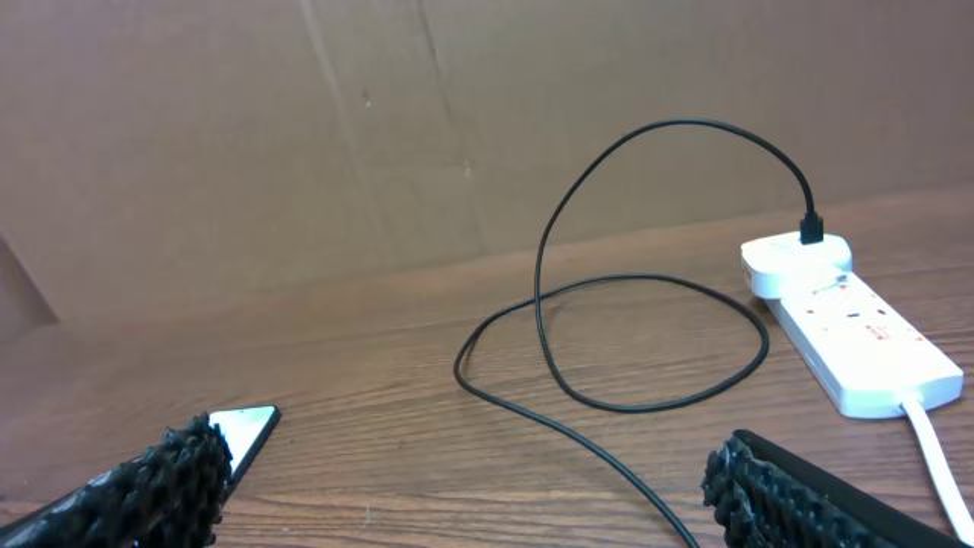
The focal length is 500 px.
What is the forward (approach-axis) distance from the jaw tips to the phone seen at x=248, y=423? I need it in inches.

10.5 in.

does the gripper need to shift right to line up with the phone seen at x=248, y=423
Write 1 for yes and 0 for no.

0

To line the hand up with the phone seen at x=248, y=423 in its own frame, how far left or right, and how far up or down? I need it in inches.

8.3 in to the left, then 9.2 in down.

